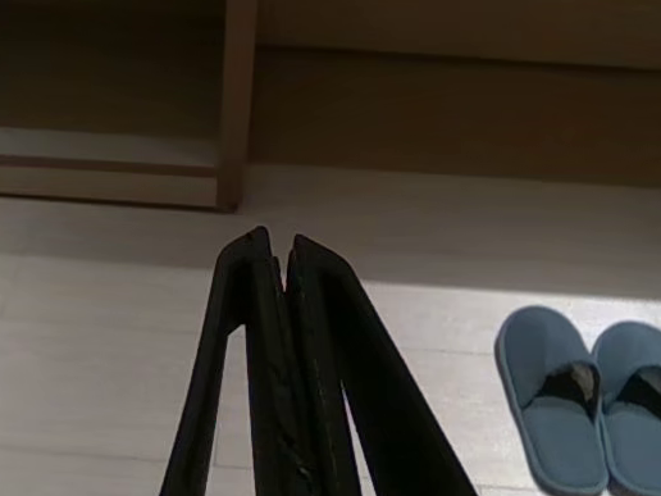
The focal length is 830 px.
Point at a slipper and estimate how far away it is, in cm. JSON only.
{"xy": [547, 365], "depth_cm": 95.4}
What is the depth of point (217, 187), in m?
1.194
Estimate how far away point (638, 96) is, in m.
1.486
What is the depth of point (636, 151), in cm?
136.2
